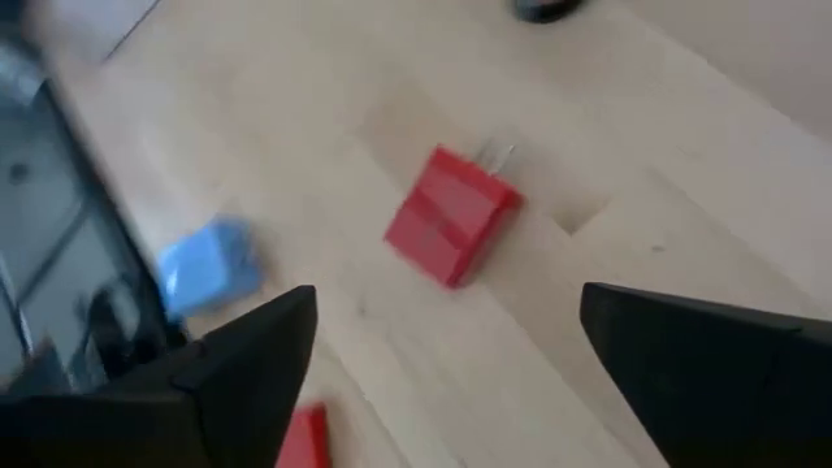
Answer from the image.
Prompt: How broad is the red block? Tell me briefly.
Response: Around 4.4 centimetres, I'd say.

